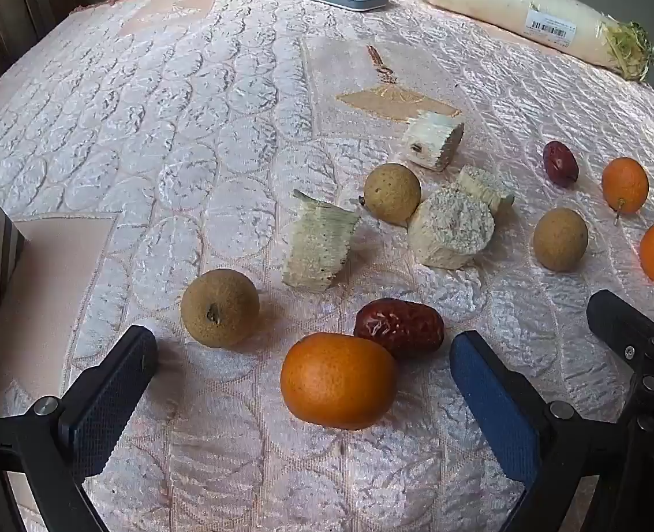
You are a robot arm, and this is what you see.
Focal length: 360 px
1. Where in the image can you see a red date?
(399, 326)
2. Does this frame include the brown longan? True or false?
True
